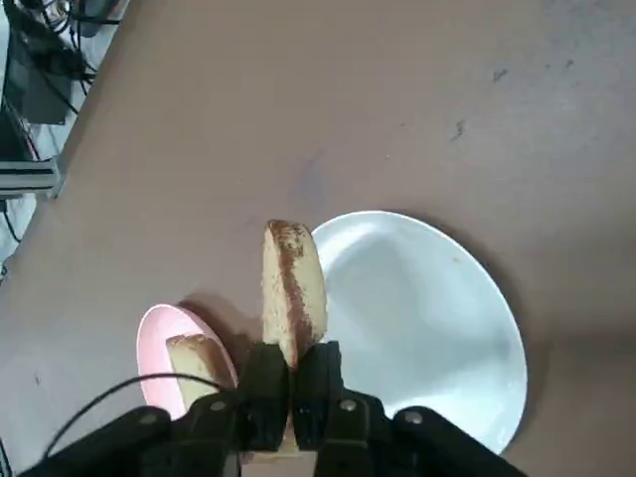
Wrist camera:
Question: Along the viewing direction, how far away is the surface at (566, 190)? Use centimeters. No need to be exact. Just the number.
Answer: 19

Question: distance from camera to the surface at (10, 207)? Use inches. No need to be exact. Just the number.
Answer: 34

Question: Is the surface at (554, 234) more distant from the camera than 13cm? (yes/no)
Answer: Yes.

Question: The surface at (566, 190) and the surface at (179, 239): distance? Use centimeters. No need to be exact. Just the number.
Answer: 37

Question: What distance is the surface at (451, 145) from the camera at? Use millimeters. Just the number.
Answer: 228

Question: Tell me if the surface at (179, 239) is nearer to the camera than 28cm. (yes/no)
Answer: No.

